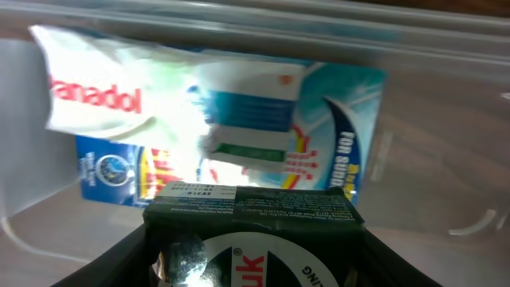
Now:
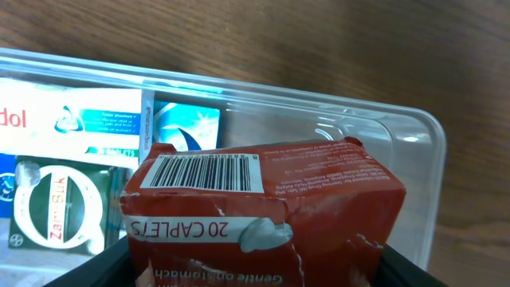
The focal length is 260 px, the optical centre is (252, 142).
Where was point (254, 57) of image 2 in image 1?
out of view
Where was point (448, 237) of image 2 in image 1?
out of view
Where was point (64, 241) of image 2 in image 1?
hidden
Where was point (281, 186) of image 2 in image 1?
moved
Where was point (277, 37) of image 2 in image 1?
out of view
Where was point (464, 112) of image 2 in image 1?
out of view
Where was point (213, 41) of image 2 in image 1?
out of view
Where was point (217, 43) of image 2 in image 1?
out of view
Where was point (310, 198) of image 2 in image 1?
moved
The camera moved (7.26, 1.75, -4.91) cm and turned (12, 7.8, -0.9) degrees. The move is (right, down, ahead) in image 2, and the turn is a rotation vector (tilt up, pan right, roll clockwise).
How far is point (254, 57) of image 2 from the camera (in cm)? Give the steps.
Match in image 1: out of view, so can't triangulate
Estimated depth: about 22.4 cm
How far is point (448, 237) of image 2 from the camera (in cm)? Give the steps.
Match in image 1: out of view, so can't triangulate
Estimated depth: about 24.6 cm
